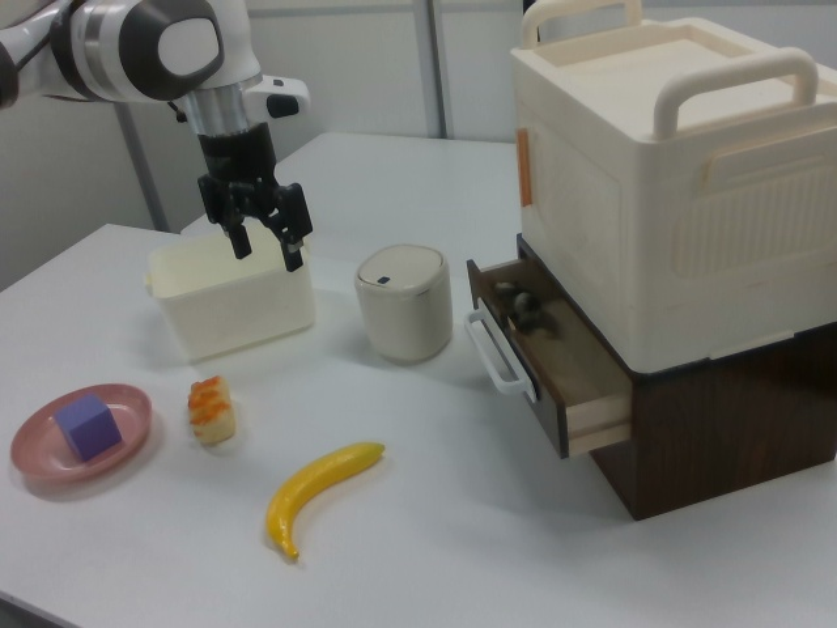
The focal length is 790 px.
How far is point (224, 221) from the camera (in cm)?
93.0
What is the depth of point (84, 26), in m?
0.704
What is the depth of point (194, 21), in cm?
71.7
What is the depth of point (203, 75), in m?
0.749
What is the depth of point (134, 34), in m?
0.685
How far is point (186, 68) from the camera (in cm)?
72.0
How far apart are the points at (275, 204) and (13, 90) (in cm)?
27.9
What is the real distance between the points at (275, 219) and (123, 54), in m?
0.246
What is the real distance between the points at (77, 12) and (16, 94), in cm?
9.3
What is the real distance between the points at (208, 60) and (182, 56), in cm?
3.0
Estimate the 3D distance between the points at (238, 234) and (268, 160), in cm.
12.6
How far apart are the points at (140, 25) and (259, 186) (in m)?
0.218
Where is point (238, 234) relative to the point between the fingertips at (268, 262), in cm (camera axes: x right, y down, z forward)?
-3.7, -3.3, 0.8
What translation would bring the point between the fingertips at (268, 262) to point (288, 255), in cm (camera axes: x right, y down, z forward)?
3.0, -0.5, -4.3
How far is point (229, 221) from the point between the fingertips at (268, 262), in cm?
6.5
